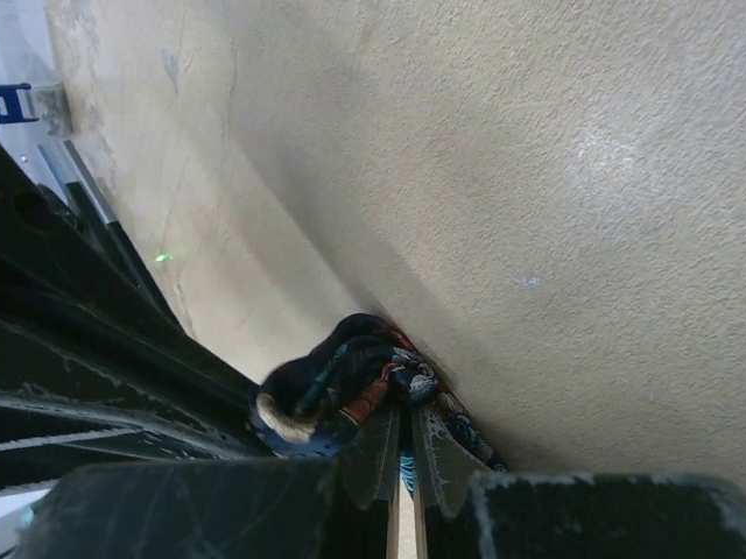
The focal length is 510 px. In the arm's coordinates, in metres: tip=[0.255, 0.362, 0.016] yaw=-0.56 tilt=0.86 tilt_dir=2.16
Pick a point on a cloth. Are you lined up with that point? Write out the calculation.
Cloth: at (364, 372)
Going straight down, the gripper lands at: (430, 396)
Gap right in the image ≈ -0.008 m
Gap up in the image ≈ 0.013 m
Image right, in the arm's axes = (cos(yaw), sin(yaw)) = (cos(-0.56), sin(-0.56)) = (0.847, -0.531)
Image up, in the arm's axes = (-sin(yaw), cos(yaw)) = (0.531, 0.847)
Move = gap right * image right + gap up * image up = -0.008 * (0.847, -0.531) + 0.013 * (0.531, 0.847) = (0.000, 0.015) m
Target = tip + move = (0.255, 0.362) + (0.000, 0.015) = (0.255, 0.377) m
Length of the move = sqrt(0.000^2 + 0.015^2) = 0.015 m
Lined up (within 0.02 m)? 0.015 < 0.02, so yes
